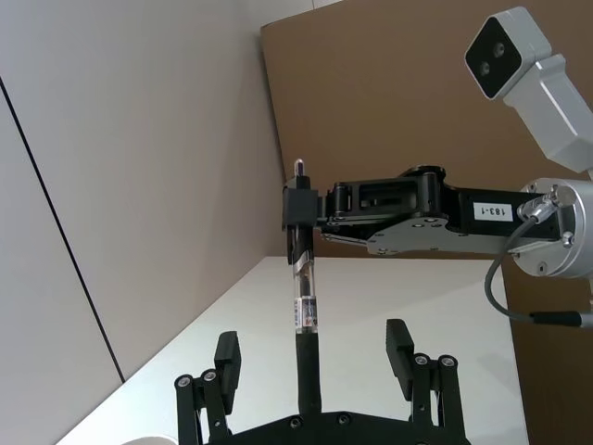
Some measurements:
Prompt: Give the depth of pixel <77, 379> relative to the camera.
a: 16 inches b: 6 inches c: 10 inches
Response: a

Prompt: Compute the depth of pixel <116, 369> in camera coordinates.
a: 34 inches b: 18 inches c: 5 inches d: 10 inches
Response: b

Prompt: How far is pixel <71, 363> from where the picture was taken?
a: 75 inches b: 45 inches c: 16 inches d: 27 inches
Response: c

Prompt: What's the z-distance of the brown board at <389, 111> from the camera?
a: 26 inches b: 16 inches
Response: a

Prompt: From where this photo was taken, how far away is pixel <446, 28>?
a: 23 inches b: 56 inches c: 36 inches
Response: a

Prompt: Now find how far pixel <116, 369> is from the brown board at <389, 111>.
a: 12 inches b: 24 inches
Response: b

